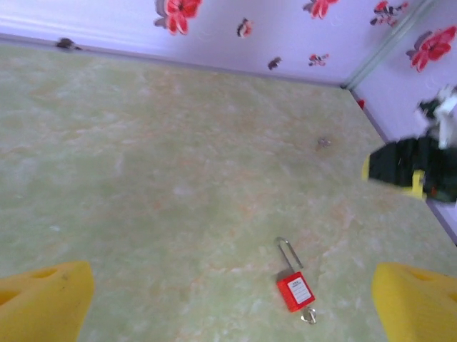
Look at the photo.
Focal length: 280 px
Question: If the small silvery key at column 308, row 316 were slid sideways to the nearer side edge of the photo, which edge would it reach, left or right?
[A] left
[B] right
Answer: B

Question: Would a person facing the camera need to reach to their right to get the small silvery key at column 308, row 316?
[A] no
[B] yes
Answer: A

